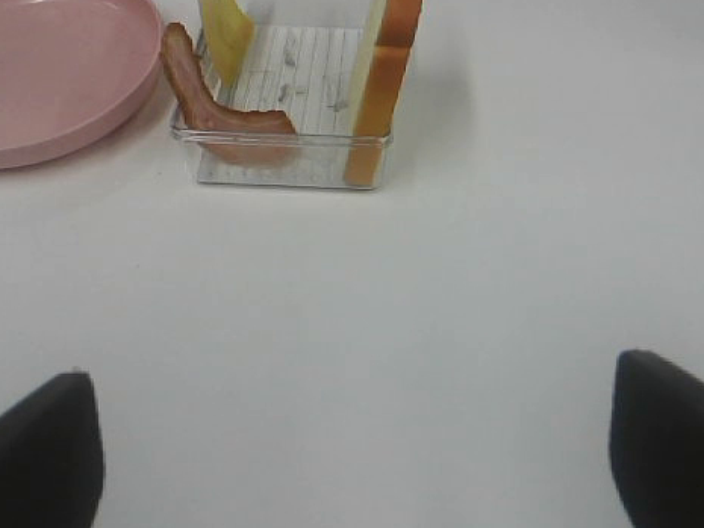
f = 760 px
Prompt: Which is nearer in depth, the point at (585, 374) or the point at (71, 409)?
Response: the point at (71, 409)

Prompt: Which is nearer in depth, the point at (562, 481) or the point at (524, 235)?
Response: the point at (562, 481)

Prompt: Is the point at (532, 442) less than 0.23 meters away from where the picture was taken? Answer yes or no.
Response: no

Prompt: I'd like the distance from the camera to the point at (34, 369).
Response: 0.397 meters

